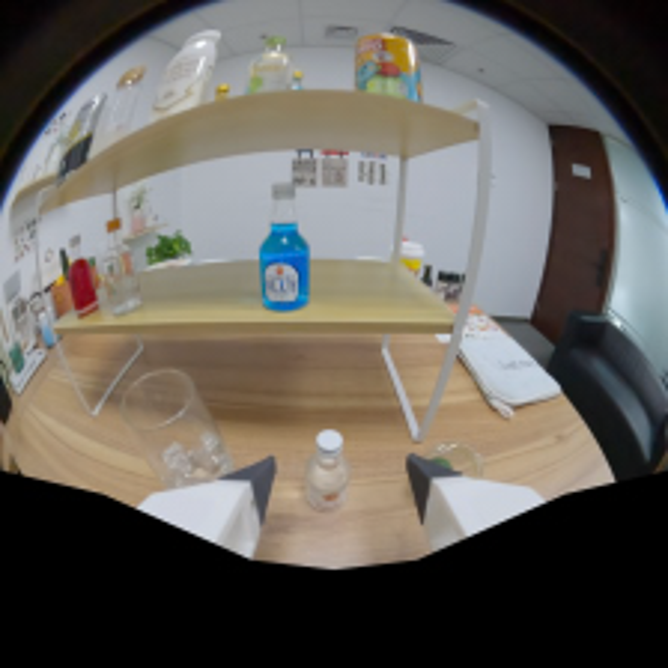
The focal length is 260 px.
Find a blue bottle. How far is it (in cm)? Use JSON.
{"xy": [284, 254], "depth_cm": 18.3}
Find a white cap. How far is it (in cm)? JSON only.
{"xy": [329, 442], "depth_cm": 16.8}
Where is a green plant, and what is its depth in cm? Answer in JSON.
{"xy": [174, 246], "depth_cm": 118.9}
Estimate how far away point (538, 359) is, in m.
1.763
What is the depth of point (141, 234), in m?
1.089
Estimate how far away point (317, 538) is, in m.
0.180
